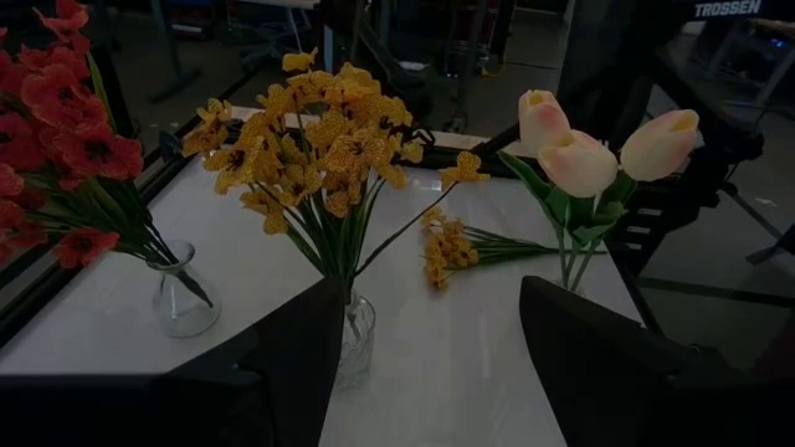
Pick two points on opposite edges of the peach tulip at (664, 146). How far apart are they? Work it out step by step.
Physical span ≈ 2.9 cm
Edge pixels: (643, 125), (681, 163)
Span in pixels = √((681 - 643)² + (163 - 125)²) = 54 px
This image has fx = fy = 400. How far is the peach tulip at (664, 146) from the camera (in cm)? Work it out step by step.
Depth = focal length · physical span / span in pixels = 400 · 2.9 / 54 = 21.5 cm
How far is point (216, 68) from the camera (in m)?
3.491
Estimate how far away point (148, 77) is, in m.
3.181
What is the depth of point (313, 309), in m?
0.082
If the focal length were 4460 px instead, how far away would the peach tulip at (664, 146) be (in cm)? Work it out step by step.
Depth = focal length · physical span / span in pixels = 4460 · 2.9 / 54 = 239.5 cm
